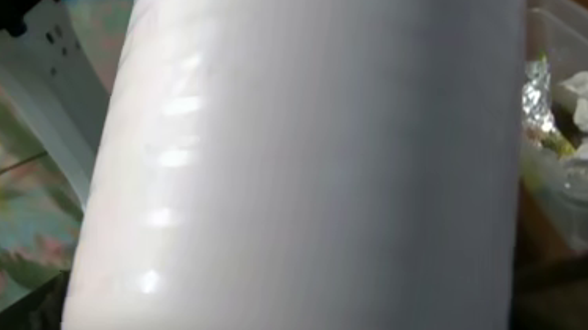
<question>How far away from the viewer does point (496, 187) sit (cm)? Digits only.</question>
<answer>7.2</answer>
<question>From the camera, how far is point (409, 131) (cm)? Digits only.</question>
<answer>6.3</answer>
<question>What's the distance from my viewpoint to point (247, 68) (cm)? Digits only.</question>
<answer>6.3</answer>
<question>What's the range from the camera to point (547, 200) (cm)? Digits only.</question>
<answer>46.0</answer>
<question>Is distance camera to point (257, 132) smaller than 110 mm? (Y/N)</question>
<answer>Y</answer>
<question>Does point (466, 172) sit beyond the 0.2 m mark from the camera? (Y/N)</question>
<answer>N</answer>
